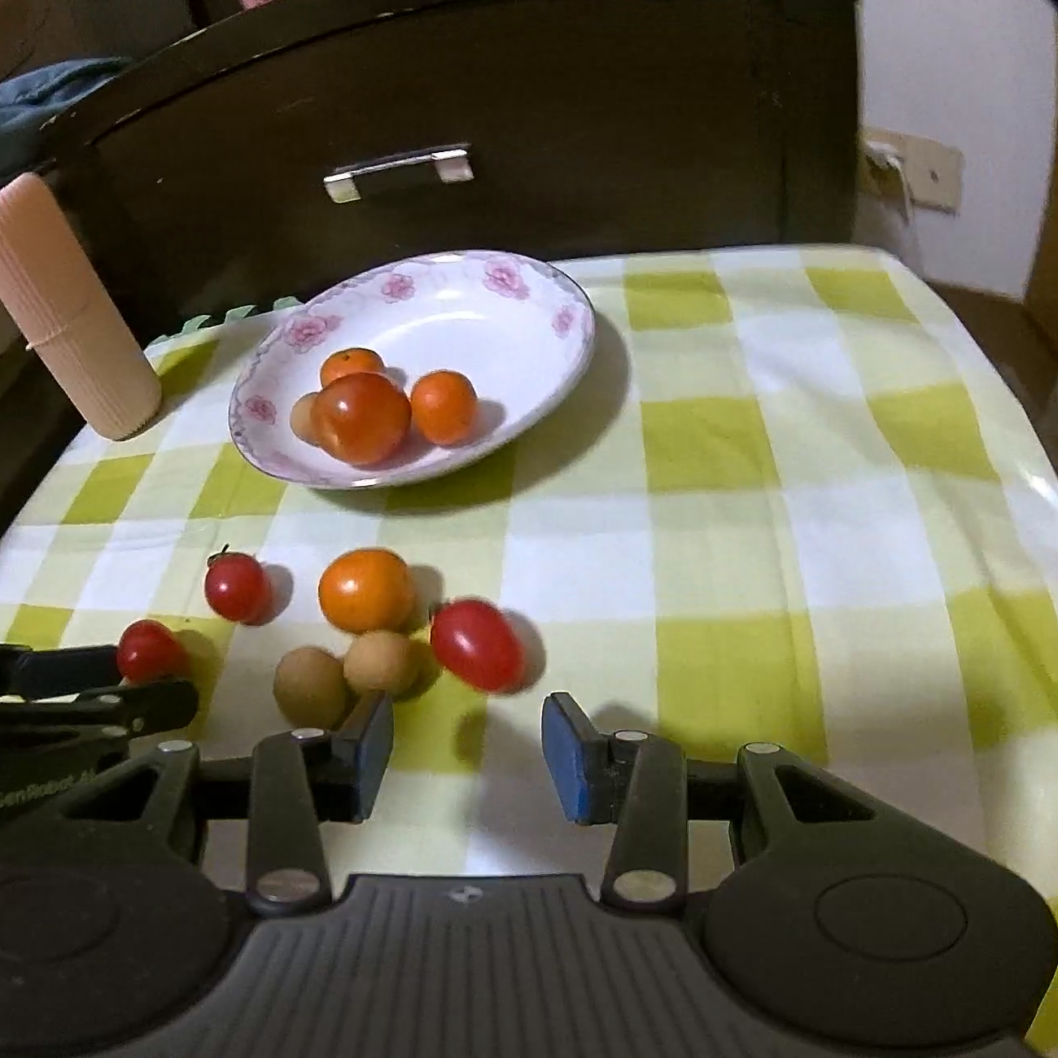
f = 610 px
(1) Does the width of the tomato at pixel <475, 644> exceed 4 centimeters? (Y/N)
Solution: N
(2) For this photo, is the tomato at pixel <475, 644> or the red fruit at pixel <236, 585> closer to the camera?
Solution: the tomato
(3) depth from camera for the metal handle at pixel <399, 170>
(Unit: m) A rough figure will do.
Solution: 0.30 meters
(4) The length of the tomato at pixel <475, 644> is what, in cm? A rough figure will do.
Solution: 4 centimeters
